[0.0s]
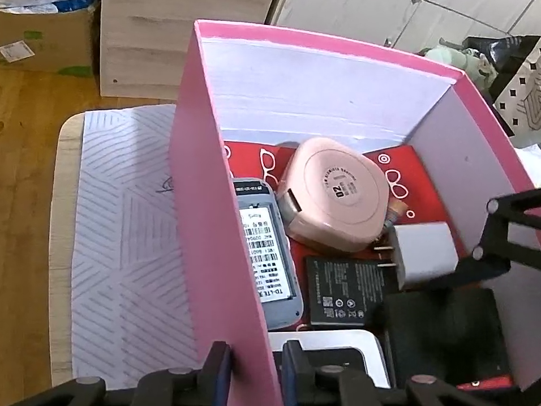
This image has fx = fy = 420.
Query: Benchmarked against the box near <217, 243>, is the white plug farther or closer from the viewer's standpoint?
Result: Farther.
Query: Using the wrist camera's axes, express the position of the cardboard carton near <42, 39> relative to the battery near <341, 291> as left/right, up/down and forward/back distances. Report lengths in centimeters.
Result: Left by 69.0 centimetres / up by 66.4 centimetres / forward by 78.6 centimetres.
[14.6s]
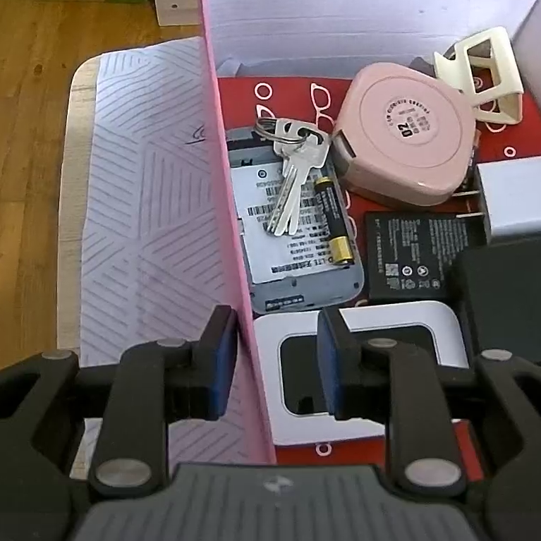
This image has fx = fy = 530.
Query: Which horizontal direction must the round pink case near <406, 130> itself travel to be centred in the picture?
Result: Left.
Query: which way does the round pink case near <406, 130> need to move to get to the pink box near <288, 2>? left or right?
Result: Left.
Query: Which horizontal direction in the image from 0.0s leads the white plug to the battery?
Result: Left.
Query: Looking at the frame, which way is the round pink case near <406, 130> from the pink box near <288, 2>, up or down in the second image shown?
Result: Down.
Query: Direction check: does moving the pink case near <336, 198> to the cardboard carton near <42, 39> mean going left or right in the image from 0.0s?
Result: Left.
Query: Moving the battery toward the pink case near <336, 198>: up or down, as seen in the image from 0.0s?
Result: Up.
